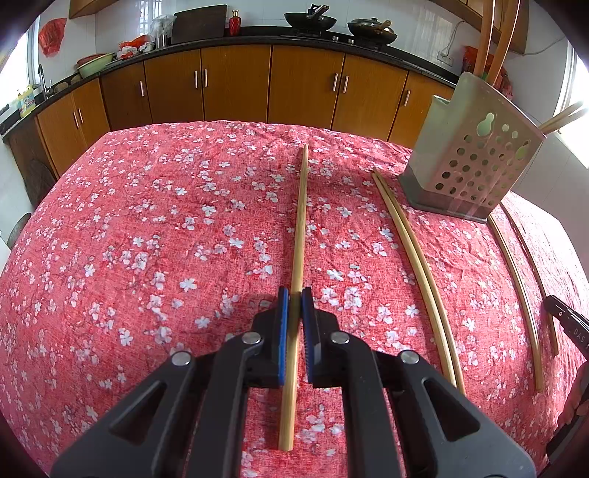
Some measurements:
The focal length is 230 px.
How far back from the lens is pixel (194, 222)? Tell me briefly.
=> The z-distance from the camera to pixel (194, 222) is 15.9 cm.
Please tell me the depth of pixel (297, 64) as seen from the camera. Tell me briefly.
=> Measured from the camera, pixel (297, 64) is 91.6 cm away.
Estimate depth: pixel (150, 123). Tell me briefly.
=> The distance between the lens and pixel (150, 123) is 110.5 cm.
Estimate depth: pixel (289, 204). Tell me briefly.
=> Relative to the camera, pixel (289, 204) sits at a depth of 18.2 cm.
